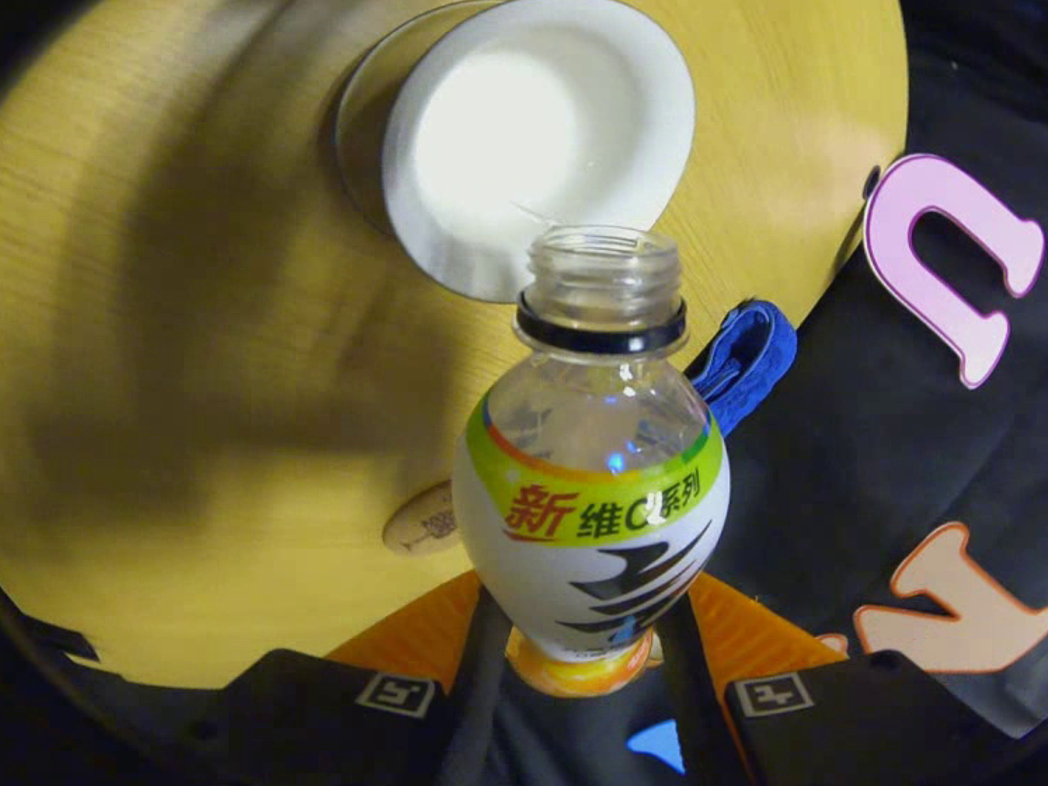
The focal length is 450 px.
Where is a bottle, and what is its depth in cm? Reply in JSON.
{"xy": [591, 475], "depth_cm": 7.7}
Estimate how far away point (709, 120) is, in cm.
20.5
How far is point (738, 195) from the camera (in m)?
0.271
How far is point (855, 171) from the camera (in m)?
0.395
